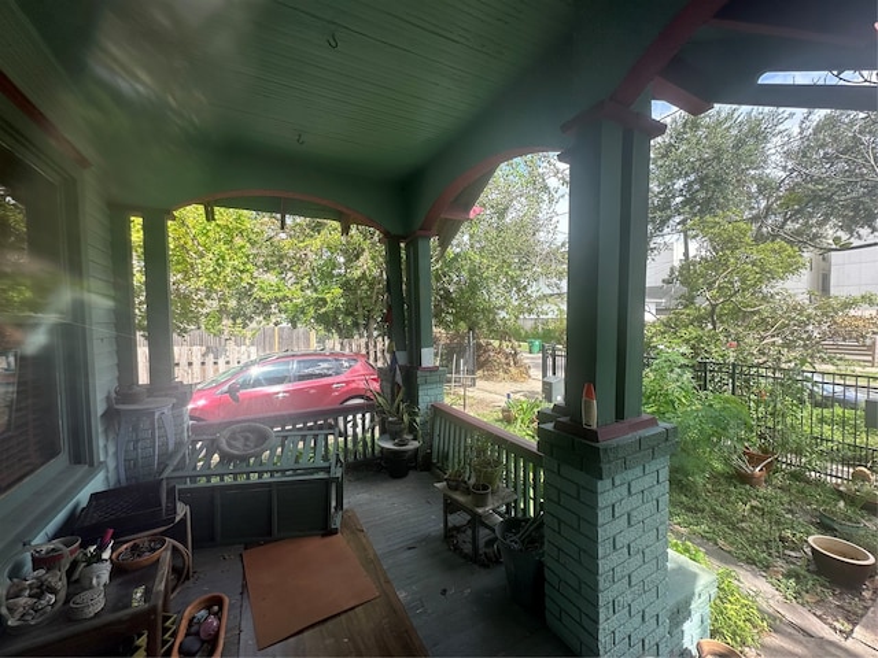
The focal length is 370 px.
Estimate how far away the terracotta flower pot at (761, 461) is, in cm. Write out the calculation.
Opposite edges: (742, 453), (776, 459)
True size ≈ 39.8 cm
Size in the image = √((776 - 742)² + (459 - 453)²) = 35 px
Depth = focal length × true size / size in the image = 370 × 39.8 / 35 = 420.7 cm
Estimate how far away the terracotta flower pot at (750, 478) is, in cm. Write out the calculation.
Opposite edges: (735, 474), (766, 475)
True size ≈ 33.6 cm
Size in the image = √((766 - 735)² + (475 - 474)²) = 31 px
Depth = focal length × true size / size in the image = 370 × 33.6 / 31 = 401.0 cm
